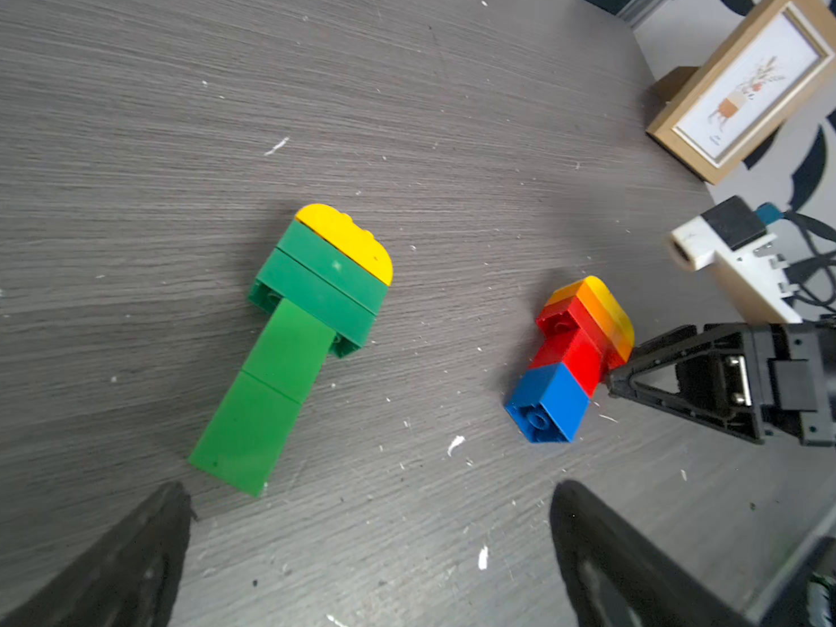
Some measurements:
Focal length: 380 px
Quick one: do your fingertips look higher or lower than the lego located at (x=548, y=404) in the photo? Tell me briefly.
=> In the photo, the fingertips appear lower than the lego located at (x=548, y=404).
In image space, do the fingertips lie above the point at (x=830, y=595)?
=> Yes.
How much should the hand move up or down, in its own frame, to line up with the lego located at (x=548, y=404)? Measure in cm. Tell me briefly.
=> The gripper should go 8.4 cm down.
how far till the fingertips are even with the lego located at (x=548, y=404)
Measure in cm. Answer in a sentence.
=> The axial distance from the jaws to the lego located at (x=548, y=404) is 12.6 cm.
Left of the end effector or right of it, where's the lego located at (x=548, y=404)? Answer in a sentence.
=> To grasp the lego located at (x=548, y=404), the jaws have to slide right.
